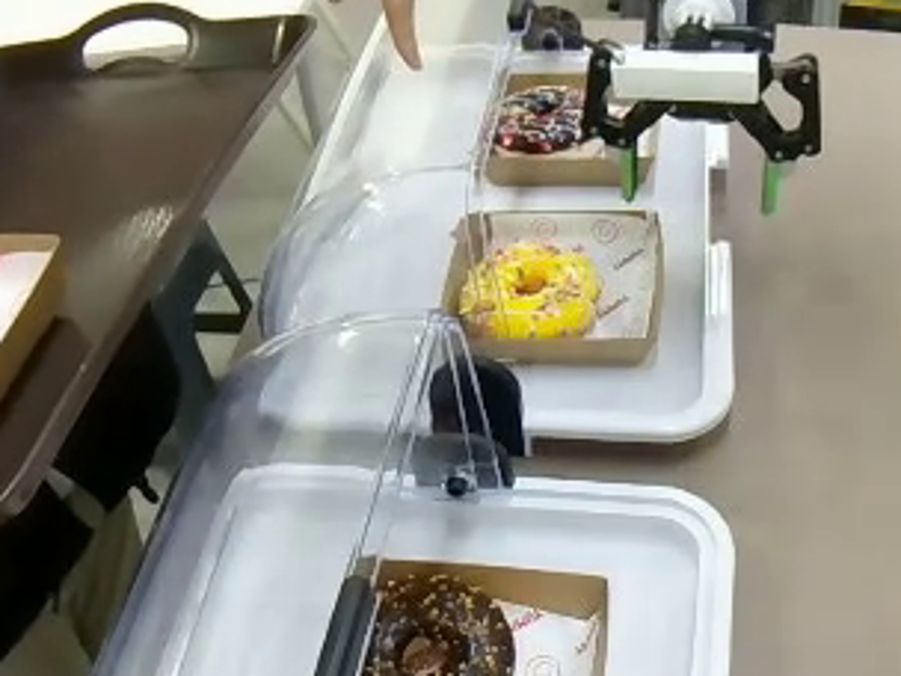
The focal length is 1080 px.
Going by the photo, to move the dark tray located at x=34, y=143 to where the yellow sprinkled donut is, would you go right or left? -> right
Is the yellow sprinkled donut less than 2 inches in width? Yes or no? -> no
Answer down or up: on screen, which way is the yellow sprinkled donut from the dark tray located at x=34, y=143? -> down
